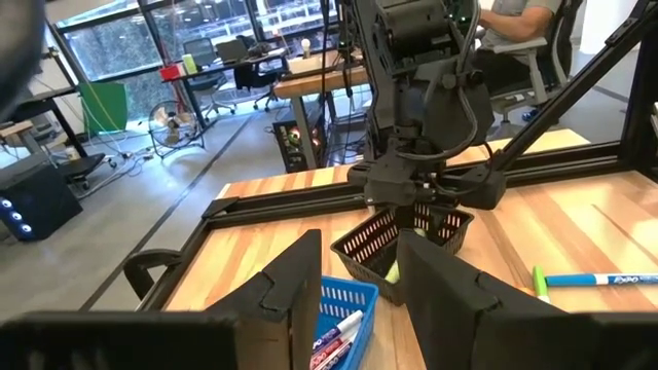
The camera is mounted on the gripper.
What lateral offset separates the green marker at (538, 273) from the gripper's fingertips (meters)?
0.222 m to the right
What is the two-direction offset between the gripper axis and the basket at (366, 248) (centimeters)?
3.6 cm to the right, 17.4 cm down
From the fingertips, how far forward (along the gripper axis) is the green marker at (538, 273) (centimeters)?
22.1 cm
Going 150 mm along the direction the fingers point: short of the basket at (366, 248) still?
Yes
